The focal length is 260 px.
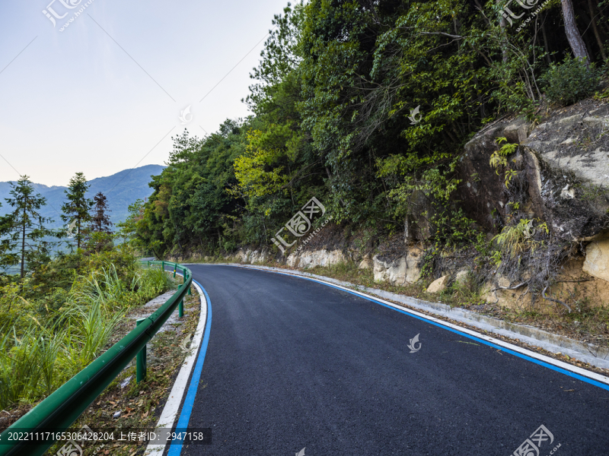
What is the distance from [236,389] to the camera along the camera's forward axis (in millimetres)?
2968

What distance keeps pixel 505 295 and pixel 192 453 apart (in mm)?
5615

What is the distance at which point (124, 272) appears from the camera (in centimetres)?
806

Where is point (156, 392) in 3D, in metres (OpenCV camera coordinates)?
(-1.70, 1.88, 2.97)

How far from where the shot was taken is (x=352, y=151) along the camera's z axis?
9192 millimetres

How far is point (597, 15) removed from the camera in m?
5.70

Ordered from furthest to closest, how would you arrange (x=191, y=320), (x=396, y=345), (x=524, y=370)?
(x=191, y=320) → (x=396, y=345) → (x=524, y=370)

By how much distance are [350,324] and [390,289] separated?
302cm

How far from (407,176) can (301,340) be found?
5.95 m

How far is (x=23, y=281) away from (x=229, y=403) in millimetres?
9115

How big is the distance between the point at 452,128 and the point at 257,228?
14.8 meters

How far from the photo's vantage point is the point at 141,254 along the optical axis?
10.2m

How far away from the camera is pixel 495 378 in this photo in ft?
9.82

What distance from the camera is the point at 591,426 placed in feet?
7.28

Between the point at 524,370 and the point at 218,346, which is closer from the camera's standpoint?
the point at 524,370

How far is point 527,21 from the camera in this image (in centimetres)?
579

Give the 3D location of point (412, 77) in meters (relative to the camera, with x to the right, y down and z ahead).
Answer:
(2.83, -3.95, 6.90)

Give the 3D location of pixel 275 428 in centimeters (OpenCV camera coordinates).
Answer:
(-26, 177, 231)

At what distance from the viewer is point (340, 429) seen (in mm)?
2287

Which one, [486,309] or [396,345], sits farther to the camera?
[486,309]

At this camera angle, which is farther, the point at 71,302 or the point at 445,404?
the point at 71,302

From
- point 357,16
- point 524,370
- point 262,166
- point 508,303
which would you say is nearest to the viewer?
point 524,370

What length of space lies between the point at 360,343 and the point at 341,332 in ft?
1.79
